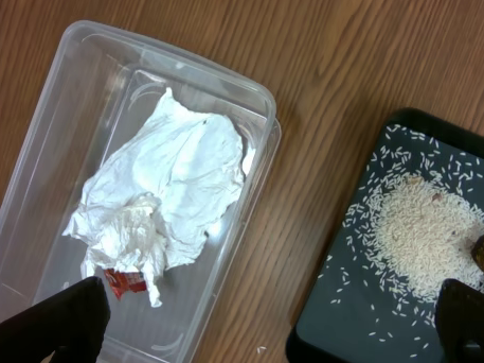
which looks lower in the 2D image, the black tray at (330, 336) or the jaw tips the black tray at (330, 336)
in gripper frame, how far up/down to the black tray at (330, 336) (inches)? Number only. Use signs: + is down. 9.5
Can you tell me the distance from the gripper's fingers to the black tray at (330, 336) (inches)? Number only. 12.2
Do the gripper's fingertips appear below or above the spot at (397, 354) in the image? above
